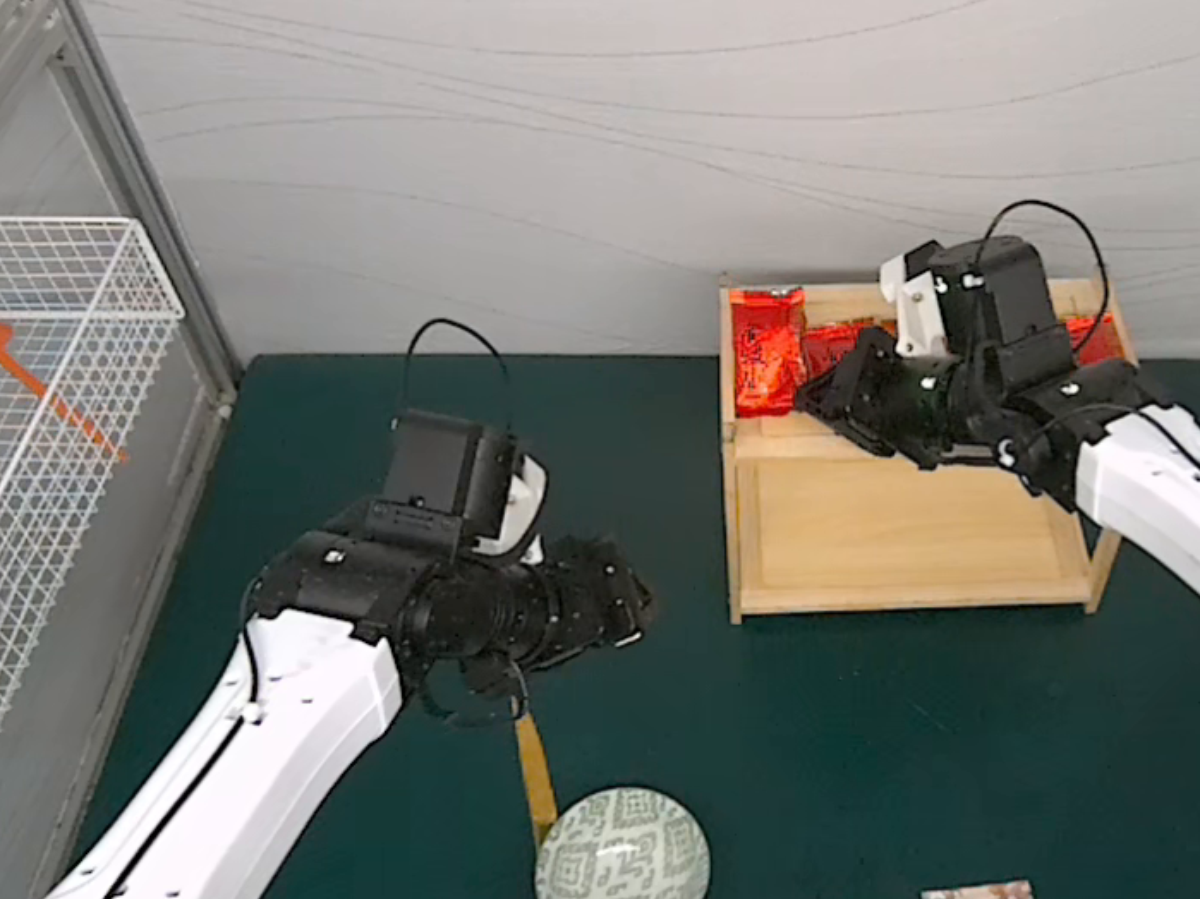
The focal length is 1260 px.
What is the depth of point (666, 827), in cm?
89.9
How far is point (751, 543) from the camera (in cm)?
108.2
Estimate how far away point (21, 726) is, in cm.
63.9
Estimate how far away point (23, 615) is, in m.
0.650
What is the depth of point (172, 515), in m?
1.183
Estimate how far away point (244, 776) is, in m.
0.492
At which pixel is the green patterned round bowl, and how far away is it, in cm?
(624, 868), 90.2 cm
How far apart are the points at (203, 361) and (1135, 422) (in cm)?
93.6
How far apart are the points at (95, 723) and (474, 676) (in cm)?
49.2
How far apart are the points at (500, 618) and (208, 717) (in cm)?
19.1
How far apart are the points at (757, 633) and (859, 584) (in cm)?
9.5
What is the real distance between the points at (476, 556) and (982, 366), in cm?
30.4
